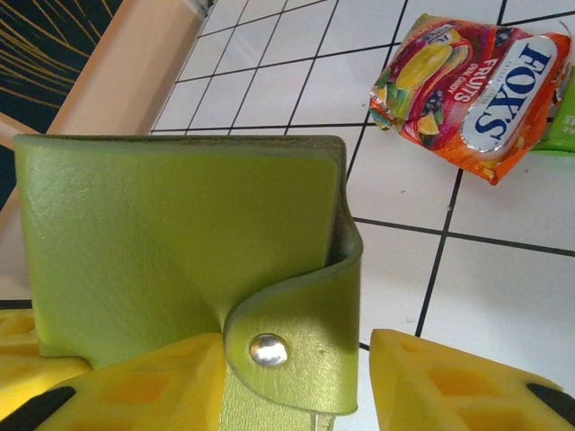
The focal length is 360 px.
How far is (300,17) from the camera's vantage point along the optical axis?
485 mm

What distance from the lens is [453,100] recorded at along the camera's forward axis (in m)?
0.257

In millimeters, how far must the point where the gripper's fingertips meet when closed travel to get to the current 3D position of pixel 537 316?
199

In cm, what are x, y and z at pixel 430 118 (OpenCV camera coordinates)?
(10.7, -7.6, 26.3)

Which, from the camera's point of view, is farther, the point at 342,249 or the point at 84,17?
the point at 84,17

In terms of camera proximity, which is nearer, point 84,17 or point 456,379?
point 456,379

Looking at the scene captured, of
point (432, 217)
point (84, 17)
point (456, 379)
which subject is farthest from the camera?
point (84, 17)

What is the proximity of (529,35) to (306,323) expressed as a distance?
29.6cm

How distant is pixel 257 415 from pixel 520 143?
0.238m

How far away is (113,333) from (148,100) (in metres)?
0.674

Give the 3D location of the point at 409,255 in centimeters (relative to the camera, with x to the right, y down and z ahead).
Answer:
(9.6, 2.8, 27.8)

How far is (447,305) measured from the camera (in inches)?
9.79

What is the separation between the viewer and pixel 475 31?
278mm

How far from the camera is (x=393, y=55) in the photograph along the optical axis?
365mm

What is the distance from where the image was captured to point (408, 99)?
0.279 meters

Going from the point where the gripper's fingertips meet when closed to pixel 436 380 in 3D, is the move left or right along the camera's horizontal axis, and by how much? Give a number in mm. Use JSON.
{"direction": "right", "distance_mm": 27}

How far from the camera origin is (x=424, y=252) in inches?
10.69

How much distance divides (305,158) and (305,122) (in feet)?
1.109

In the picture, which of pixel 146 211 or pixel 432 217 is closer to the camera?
pixel 146 211

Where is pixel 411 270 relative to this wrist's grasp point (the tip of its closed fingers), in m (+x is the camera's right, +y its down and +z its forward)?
(0.093, 0.005, 0.179)

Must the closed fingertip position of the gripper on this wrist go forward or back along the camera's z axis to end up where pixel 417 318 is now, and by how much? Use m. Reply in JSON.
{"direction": "forward", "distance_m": 0.164}

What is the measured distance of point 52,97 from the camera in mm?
560

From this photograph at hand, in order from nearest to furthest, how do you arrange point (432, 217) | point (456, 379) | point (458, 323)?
point (456, 379)
point (458, 323)
point (432, 217)

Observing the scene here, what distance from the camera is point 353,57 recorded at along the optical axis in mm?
396

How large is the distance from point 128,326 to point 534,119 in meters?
0.271

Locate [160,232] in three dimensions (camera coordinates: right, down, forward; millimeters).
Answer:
(-29, 3, 80)

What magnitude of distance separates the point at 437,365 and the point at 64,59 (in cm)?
69.1
